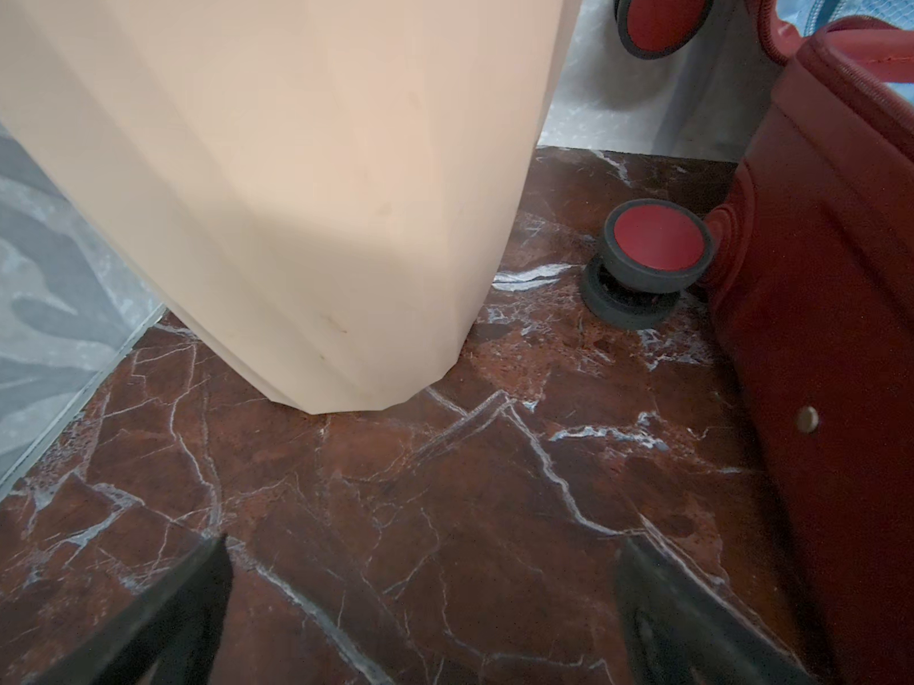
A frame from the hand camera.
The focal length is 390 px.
fingertips to the wheel at [630, 310], forward component along the gripper's pointing direction only, in centimeters? Answer in a sentence.

The wheel at [630, 310] is 14.5 cm ahead.

Tell me how to nudge the arm so it's aiming right at the wheel at [630, 310]. Answer in centimeters. Answer in a sentence.

It needs 12.2 cm right and 0.2 cm up.

